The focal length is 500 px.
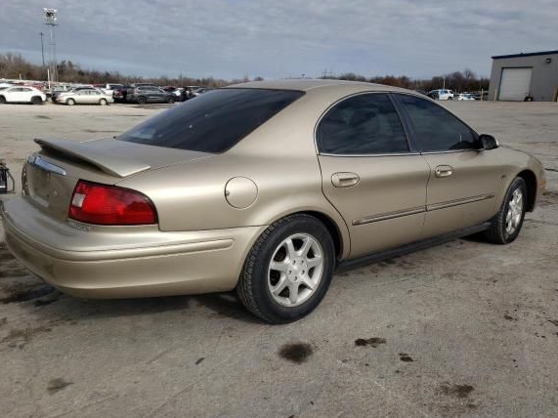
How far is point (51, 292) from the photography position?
11.9 ft

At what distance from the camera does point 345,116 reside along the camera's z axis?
351 cm

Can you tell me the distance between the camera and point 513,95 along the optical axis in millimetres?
49137

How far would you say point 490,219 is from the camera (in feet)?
15.4

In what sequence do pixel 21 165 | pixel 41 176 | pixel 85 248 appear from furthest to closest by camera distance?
pixel 21 165 → pixel 41 176 → pixel 85 248

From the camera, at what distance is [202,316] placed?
3298mm

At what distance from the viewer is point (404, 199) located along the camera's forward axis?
3.65m

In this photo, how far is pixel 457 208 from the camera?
4.15m

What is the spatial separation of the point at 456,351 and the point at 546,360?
0.49 meters

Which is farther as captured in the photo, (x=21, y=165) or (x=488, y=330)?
(x=21, y=165)

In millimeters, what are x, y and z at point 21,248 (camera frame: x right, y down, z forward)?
(-1520, 233, 2973)

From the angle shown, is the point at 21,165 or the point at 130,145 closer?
the point at 130,145

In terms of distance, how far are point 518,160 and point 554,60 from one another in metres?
47.3

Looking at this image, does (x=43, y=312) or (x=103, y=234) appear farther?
(x=43, y=312)

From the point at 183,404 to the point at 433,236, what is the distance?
251cm

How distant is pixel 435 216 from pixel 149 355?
2.40m

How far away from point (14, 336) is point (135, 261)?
1029mm

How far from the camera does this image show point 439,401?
2.42m

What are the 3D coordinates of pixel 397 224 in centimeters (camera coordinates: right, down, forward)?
(87, 11, 365)

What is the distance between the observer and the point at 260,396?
96.7 inches

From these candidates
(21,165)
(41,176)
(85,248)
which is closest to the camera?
(85,248)

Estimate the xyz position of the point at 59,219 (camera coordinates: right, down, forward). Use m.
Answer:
(-1.23, 0.06, 2.82)

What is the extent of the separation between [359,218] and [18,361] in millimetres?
2199
